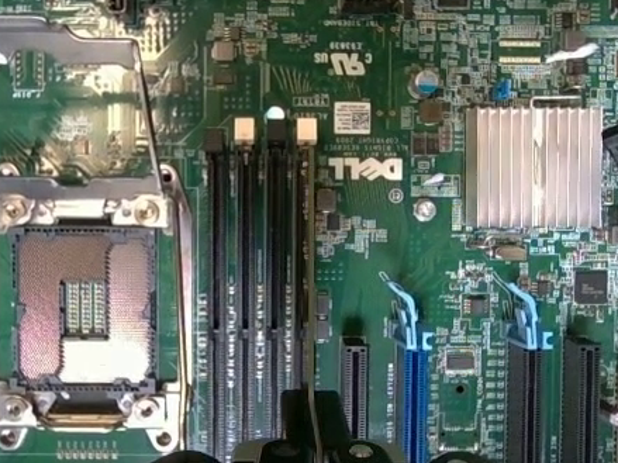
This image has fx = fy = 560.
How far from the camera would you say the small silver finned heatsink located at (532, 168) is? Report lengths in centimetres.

19.6

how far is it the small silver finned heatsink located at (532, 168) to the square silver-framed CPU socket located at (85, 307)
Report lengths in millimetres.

165

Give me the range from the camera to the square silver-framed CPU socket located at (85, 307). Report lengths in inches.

7.7

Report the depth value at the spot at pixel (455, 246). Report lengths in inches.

8.1

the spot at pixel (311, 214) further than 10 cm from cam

yes

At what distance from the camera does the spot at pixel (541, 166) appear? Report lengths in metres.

0.196

